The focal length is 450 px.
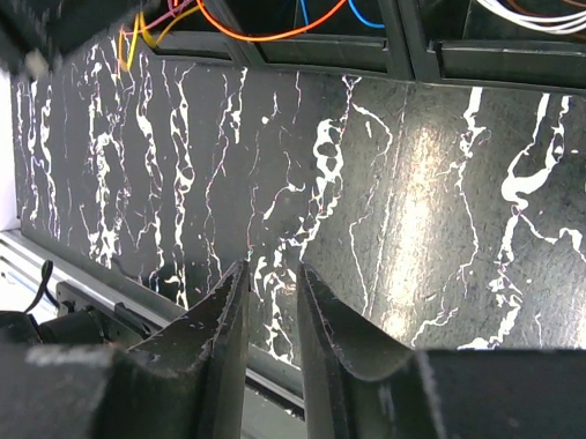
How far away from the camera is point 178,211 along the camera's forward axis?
17.15 inches

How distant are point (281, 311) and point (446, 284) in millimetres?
142

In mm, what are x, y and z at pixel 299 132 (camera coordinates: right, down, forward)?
(5, -65, 338)

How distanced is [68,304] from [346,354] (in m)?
0.596

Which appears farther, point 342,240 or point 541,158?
point 342,240

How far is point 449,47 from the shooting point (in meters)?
0.222

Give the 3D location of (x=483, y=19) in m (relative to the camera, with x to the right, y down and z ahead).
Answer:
(0.104, -0.110, 0.248)

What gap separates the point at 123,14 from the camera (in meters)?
0.251

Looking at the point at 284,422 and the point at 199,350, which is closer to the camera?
the point at 199,350

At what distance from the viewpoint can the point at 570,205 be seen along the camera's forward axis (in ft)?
0.795

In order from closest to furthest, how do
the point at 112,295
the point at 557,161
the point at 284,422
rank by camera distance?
1. the point at 557,161
2. the point at 284,422
3. the point at 112,295

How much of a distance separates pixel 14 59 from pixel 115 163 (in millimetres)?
294

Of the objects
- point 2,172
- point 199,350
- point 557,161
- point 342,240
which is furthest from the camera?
point 2,172

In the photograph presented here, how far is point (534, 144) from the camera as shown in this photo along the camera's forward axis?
0.248 m

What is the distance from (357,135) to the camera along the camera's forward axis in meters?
0.310

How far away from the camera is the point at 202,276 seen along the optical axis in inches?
16.91

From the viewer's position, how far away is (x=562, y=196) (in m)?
0.244

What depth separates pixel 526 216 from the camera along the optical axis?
25.6cm

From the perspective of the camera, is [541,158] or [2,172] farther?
[2,172]

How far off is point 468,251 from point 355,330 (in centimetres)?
20.8

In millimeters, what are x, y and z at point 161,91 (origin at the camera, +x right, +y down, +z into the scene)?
(-126, -122, 426)

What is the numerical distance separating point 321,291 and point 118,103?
1.395 feet

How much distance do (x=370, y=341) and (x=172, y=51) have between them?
0.334m
